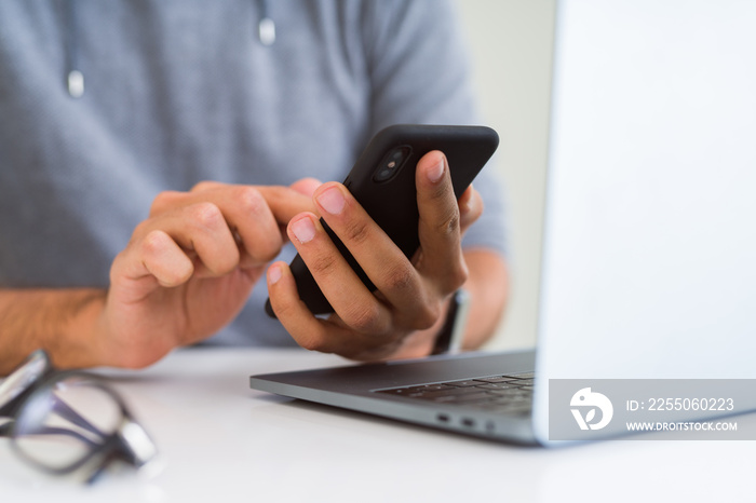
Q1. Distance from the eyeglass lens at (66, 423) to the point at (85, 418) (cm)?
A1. 0.9

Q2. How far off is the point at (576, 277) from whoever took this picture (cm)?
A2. 45.4

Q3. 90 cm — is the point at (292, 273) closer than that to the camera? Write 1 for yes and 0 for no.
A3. 1

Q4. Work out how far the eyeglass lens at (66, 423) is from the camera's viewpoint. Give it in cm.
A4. 47.8

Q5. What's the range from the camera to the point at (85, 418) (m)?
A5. 0.483

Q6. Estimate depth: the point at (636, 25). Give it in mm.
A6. 463

